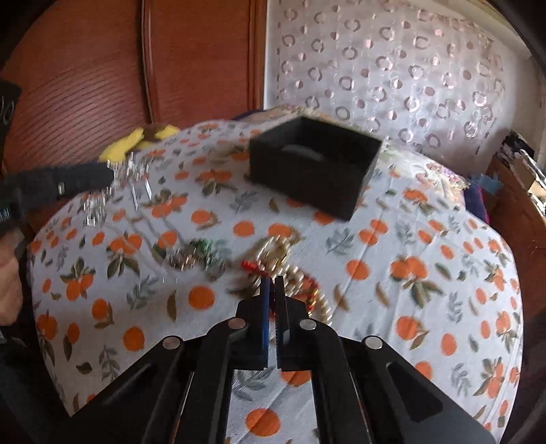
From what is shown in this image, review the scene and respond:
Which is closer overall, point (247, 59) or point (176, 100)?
point (176, 100)

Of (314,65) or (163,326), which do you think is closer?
(163,326)

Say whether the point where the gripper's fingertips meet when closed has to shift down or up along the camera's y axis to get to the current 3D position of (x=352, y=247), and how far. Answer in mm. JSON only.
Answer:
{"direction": "up", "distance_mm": 21}

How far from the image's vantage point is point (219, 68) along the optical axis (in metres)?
0.855

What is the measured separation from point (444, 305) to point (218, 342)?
195 millimetres

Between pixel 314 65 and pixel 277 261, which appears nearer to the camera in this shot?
pixel 277 261

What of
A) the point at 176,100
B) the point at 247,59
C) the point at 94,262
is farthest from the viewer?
the point at 247,59

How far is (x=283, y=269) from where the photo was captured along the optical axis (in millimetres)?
164

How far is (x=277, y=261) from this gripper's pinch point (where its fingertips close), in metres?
0.040

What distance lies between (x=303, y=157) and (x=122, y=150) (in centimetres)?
53.1

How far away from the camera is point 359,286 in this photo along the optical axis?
15.7cm

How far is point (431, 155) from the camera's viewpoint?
148.0 cm

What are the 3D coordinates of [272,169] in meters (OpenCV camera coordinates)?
(0.001, -0.065, 0.218)

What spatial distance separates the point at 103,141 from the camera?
583 mm

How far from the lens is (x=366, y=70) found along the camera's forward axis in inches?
52.93

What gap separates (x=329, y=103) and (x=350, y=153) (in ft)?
6.384

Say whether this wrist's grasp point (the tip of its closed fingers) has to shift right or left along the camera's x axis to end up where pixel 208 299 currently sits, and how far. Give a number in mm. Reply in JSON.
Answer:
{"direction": "left", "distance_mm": 49}

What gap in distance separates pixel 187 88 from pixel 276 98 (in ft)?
5.027

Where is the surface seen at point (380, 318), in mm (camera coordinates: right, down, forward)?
(84, 68, 137)

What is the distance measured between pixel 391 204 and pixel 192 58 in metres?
1.043

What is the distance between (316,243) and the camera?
7.36 inches

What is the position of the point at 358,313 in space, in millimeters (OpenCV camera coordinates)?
(65, 62, 141)

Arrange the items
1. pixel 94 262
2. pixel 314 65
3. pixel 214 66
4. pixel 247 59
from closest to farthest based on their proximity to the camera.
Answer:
pixel 94 262, pixel 214 66, pixel 247 59, pixel 314 65

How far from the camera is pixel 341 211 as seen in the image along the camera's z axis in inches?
7.90

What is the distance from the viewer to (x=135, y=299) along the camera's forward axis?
0.141 m

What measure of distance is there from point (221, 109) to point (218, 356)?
125.0 cm

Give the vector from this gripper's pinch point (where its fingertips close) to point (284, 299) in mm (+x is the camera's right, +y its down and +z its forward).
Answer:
(5, -3, -32)
